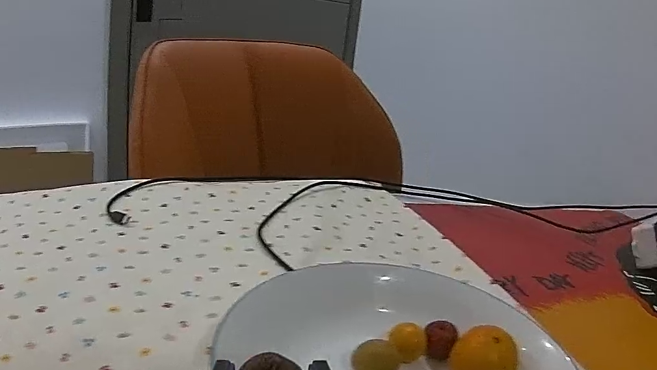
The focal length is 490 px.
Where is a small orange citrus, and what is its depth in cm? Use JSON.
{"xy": [409, 340], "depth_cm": 28.1}
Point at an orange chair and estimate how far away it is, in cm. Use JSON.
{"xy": [259, 114], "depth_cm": 72.7}
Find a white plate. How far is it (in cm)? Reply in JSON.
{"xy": [311, 305], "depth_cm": 30.0}
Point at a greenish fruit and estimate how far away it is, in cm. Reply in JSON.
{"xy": [373, 359], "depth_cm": 26.4}
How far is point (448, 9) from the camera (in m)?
1.165
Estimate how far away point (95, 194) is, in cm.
48.6
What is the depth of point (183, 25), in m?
1.504
